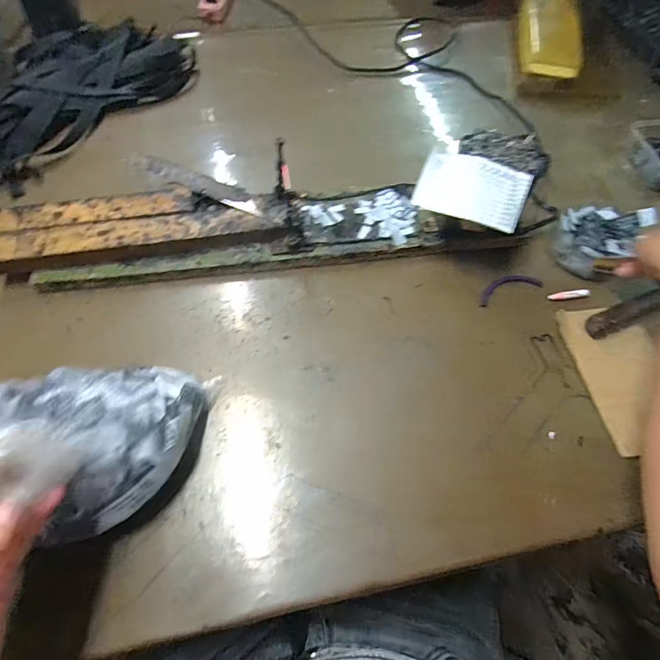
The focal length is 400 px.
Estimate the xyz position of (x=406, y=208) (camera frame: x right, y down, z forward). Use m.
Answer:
(0.094, -0.150, 0.494)

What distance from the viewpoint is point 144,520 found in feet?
1.11

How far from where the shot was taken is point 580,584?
1.857 ft

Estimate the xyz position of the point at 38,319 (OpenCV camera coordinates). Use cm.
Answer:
(-31.4, -1.1, 43.1)

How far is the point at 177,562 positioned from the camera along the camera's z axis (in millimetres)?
325

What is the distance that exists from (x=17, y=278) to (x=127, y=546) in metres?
0.31

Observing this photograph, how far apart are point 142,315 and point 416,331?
303mm

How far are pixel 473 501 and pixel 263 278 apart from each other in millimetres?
316

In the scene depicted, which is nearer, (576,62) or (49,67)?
(49,67)

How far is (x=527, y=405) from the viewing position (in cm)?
40.3

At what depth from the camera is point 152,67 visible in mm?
638

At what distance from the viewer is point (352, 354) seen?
424 millimetres

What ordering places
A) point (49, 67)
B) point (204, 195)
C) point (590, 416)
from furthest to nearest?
point (49, 67) > point (204, 195) > point (590, 416)

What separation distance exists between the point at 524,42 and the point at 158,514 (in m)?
0.92

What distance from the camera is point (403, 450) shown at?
1.267 feet

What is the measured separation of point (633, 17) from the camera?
73.0cm

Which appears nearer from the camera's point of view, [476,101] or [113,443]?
[113,443]

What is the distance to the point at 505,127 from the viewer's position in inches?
24.62

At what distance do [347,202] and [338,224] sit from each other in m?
0.04

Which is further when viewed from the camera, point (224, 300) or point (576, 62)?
point (576, 62)

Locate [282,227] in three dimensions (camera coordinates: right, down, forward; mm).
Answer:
(-54, -116, 453)

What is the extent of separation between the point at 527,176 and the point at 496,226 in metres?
0.06

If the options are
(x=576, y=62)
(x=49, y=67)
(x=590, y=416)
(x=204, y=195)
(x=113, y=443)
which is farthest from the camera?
(x=576, y=62)
